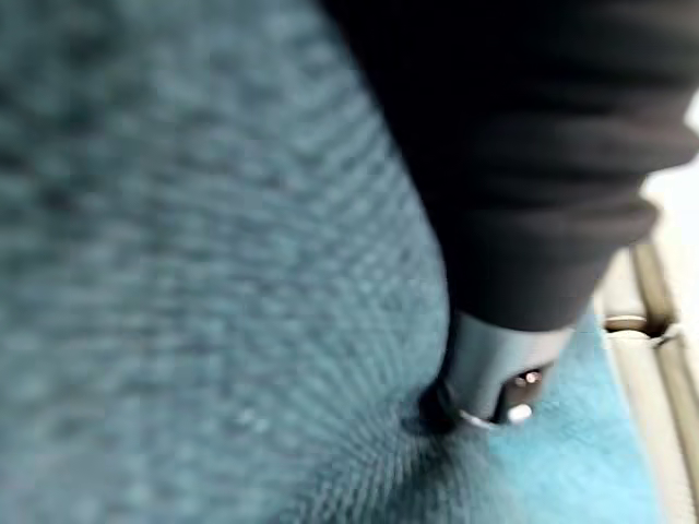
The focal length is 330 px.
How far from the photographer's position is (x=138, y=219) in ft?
0.200

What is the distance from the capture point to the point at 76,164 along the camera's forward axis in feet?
0.178

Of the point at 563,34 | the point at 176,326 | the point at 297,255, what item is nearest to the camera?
the point at 563,34

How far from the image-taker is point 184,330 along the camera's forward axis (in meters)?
0.066

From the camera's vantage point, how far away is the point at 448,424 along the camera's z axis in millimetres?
78

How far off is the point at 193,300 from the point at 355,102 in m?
0.065

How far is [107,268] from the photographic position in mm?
59

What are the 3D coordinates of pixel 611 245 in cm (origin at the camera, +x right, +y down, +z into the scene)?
(4.5, -0.5, 6.0)

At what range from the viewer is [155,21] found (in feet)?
0.135

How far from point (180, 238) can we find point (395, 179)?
6.0cm

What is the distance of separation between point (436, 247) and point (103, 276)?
0.062 m

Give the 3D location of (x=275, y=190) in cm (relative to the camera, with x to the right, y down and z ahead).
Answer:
(-2.0, -1.9, 7.9)

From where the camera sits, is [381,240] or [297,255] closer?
[381,240]

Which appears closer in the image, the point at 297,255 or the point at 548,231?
the point at 548,231

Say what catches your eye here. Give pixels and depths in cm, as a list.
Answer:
- blue weave (197, 272): 7.0 cm

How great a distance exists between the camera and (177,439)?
0.061 m

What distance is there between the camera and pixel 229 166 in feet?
0.235

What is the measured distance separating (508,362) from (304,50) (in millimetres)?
83
